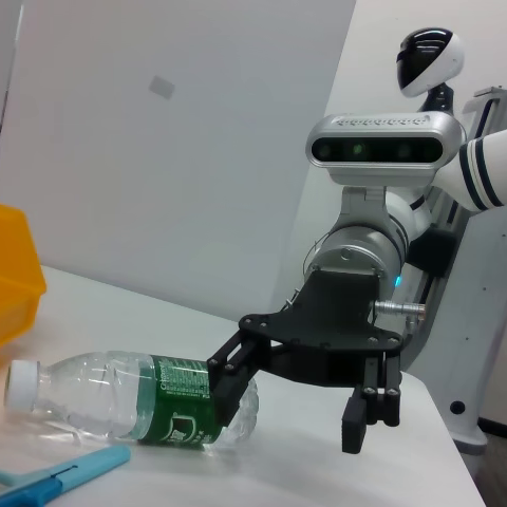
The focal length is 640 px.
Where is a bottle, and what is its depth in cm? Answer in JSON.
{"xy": [119, 395], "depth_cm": 42.4}
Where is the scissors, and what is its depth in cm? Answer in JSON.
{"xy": [35, 488], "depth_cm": 35.0}
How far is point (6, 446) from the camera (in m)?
0.407
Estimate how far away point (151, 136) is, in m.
0.817
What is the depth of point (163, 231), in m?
0.832
